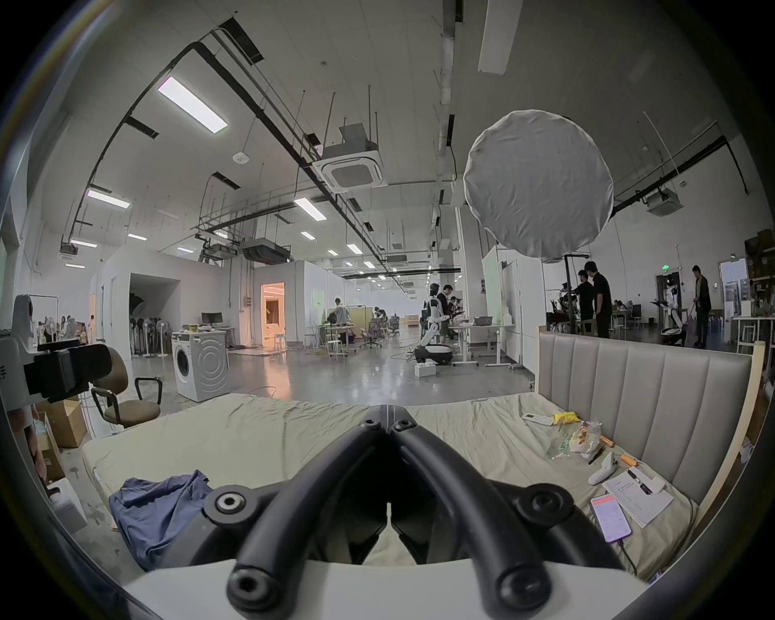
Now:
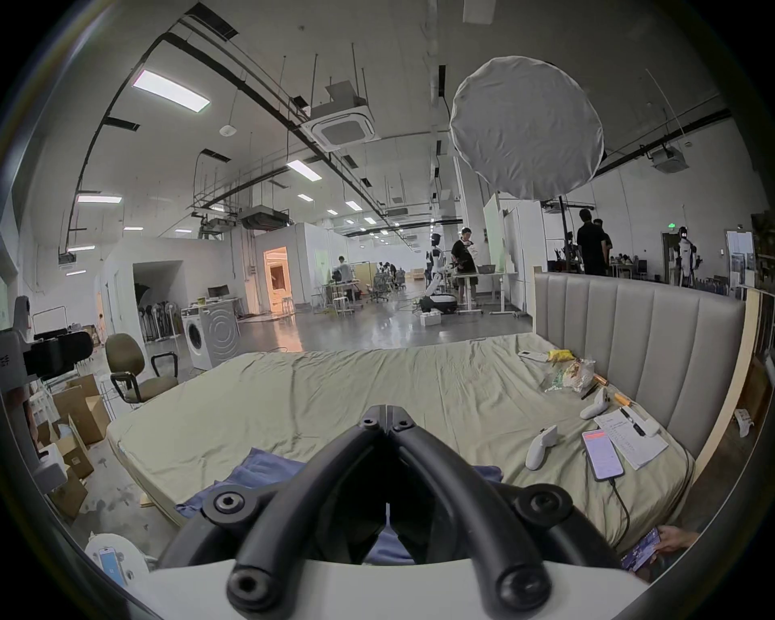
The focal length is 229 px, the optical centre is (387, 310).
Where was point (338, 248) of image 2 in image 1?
[335, 290]
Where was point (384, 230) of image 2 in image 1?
[382, 275]
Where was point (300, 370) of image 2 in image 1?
[291, 423]
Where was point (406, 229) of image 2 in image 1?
[404, 275]
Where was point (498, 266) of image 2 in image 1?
[495, 318]
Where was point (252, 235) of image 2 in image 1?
[252, 267]
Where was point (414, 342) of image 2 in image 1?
[407, 393]
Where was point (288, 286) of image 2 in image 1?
[282, 322]
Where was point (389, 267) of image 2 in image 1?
[384, 312]
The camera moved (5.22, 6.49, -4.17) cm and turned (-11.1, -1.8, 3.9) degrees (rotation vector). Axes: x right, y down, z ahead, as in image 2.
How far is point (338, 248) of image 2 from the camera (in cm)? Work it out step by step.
Match in image 1: (335, 290)
Lens distortion: small
Corrected for the turn = (335, 290) rotated by (11.1, 1.8, -3.9) degrees = (338, 248)
Disparity in x = 338 - 338 = 0 px, too small to triangulate
Estimated depth ≈ 799.1 cm
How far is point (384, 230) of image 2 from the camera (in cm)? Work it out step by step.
Match in image 1: (382, 275)
Lens distortion: small
Corrected for the turn = (382, 275) rotated by (11.1, 1.8, -3.9) degrees = (385, 228)
Disparity in y = 228 - 230 = -2 px, too small to triangulate
Estimated depth ≈ 746.2 cm
